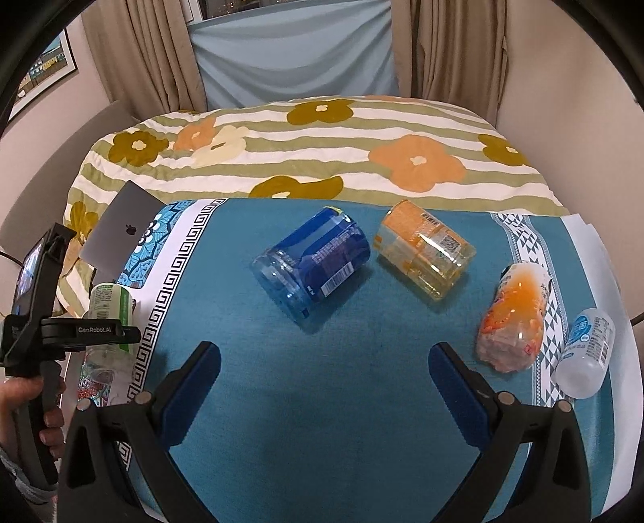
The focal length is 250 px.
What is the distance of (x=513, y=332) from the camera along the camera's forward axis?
137 millimetres

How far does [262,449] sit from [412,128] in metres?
0.91

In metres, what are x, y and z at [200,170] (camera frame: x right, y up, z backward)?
(-0.423, 0.361, -0.727)

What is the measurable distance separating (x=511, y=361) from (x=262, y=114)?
3.543 feet

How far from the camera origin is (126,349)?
188 mm

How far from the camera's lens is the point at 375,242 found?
0.21 m

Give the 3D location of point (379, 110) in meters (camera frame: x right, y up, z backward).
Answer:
(0.214, 0.622, -0.771)

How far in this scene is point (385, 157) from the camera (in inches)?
24.92

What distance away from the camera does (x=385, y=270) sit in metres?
0.24

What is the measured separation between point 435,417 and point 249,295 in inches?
8.07

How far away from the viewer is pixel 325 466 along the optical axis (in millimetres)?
150

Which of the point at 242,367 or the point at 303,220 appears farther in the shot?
the point at 303,220

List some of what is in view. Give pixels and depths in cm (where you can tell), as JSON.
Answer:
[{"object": "white-blue bottle", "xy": [586, 354]}, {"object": "blue cup", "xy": [314, 264], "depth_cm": 18.1}, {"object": "orange-yellow cup", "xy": [423, 250], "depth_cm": 18.3}, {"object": "orange-print cup", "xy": [515, 318], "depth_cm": 14.1}, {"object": "teal cloth", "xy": [322, 402], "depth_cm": 18.0}]

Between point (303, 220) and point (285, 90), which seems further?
point (285, 90)

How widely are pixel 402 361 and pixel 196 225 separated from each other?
302 mm

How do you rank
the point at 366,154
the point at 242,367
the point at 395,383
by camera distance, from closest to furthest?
1. the point at 395,383
2. the point at 242,367
3. the point at 366,154

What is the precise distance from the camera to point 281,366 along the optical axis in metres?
0.20

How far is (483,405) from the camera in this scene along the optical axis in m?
0.06
